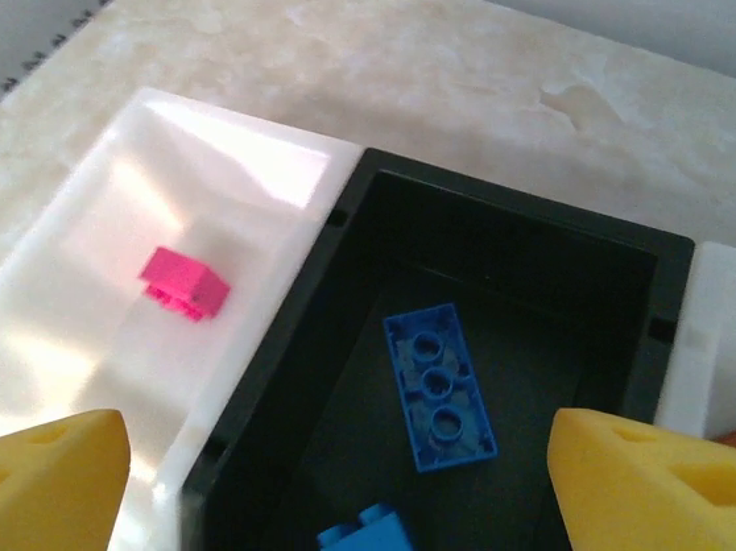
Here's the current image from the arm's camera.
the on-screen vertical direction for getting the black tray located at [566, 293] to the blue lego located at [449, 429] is down
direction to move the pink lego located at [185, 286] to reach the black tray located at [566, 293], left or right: right
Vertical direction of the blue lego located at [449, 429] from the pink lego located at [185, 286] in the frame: down
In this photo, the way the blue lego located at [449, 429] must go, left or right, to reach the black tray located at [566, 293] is right.
